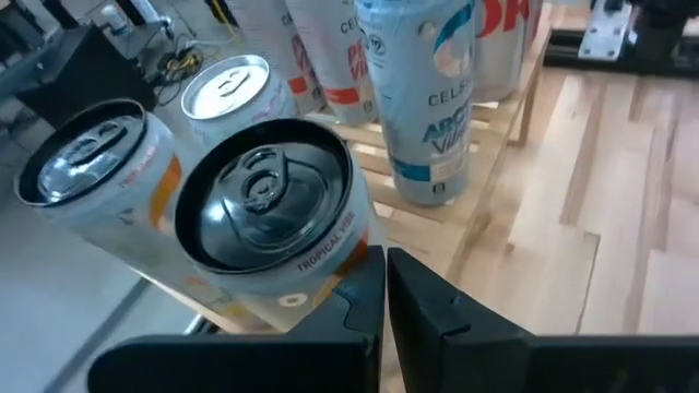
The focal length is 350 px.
Compare the depth of pixel [27, 153] and the white can seen at [268, 207]. Which is farther?
A. the white can seen at [268, 207]
B. pixel [27, 153]
Answer:
B
Range to pixel [494, 166]?
A. 3 in
B. 11 in
C. 5 in
D. 1 in
Answer:
B
How far does the camera sit from pixel [117, 168]?
A. 5 in
B. 11 in
C. 2 in
Answer:
A
depth from camera for pixel [343, 43]
A. 6 in
B. 10 in
Answer:
B
How far does the white can seen at [268, 207] sit from pixel [70, 67]?
A. 92 in
B. 61 in
Answer:
A
